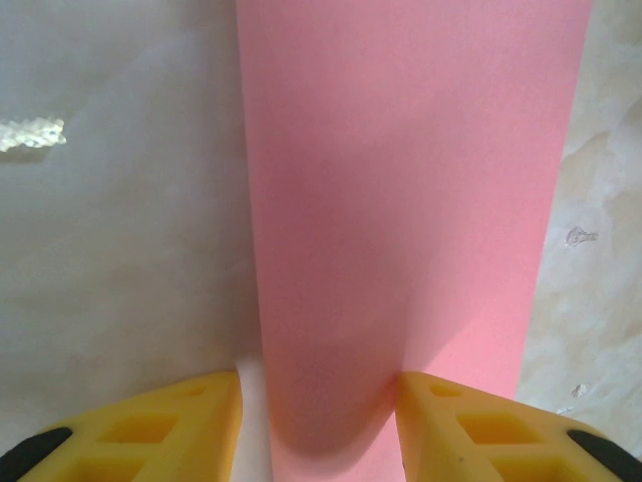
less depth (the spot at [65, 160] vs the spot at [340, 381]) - the spot at [65, 160]
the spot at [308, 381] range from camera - 0.09 m
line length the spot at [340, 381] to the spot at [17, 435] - 0.07 m
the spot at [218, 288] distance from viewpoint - 0.08 m
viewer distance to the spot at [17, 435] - 0.08 m
